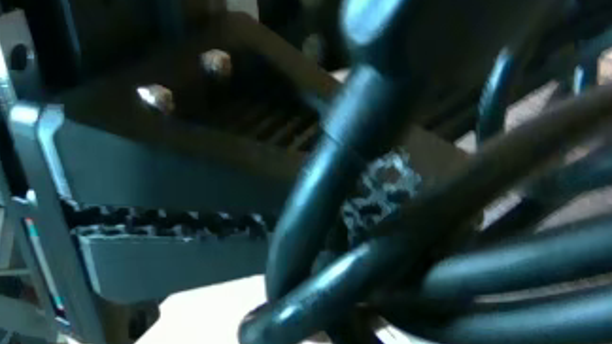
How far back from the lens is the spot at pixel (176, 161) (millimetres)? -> 111 mm
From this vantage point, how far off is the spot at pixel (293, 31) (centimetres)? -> 19.1 cm
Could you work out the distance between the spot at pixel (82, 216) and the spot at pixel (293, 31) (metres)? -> 0.095 m
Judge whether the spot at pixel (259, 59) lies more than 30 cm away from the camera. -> No
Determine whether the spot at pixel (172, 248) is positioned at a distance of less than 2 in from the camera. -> No
